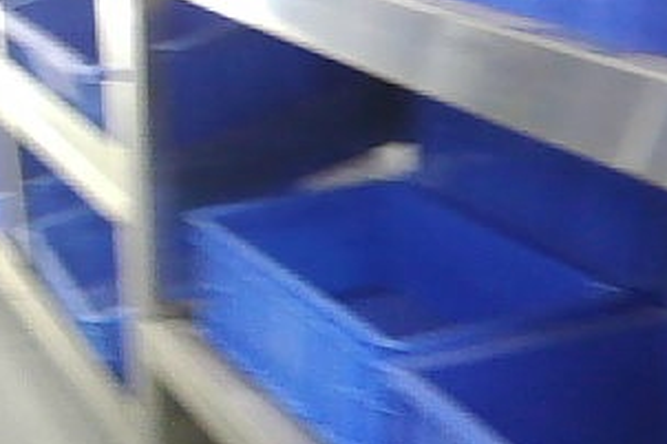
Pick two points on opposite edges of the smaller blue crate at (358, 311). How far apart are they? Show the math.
Actual span: about 29.1 cm
Edges: (281, 401), (451, 206)
Span in the image = sqrt((451 - 281)^2 + (401 - 206)^2) = 259 px
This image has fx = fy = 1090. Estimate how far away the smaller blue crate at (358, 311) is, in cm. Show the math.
Distance from the camera = focal length * actual span / span in the image = 1090 * 29.1 / 259 = 122.5 cm
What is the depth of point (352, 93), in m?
1.391
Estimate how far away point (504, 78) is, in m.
0.721
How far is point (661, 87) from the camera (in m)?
0.622
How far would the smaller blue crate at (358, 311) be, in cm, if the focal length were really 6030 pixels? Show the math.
Distance from the camera = focal length * actual span / span in the image = 6030 * 29.1 / 259 = 677.5 cm
